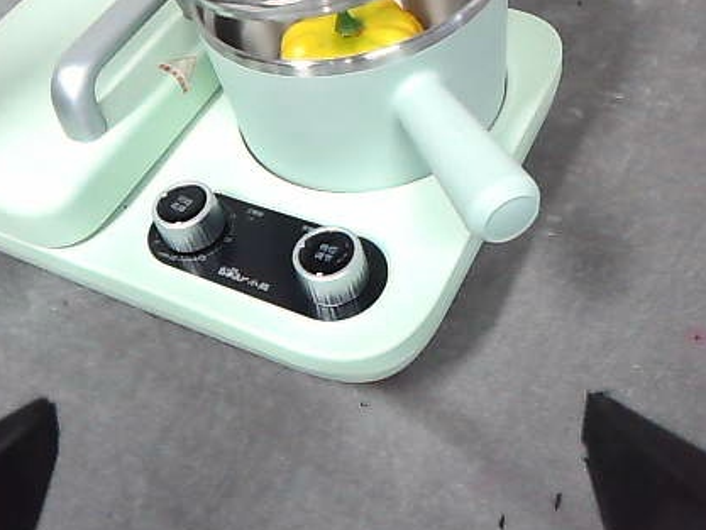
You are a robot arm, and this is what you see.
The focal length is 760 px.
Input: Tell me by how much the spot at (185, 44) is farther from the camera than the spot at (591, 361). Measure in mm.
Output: 60 mm
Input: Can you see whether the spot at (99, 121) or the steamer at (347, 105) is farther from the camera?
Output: the spot at (99, 121)
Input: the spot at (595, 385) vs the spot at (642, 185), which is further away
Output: the spot at (642, 185)
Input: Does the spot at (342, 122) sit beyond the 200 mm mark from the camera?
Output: yes
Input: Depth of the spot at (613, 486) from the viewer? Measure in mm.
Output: 113 mm
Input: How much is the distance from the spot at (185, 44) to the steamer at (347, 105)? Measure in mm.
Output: 144 mm
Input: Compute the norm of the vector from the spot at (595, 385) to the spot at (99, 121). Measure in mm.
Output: 284 mm
